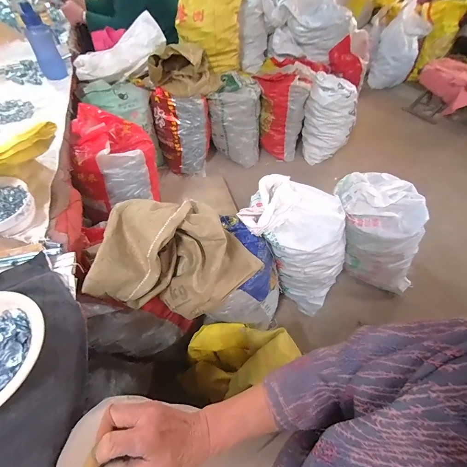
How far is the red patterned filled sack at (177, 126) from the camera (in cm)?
134.5
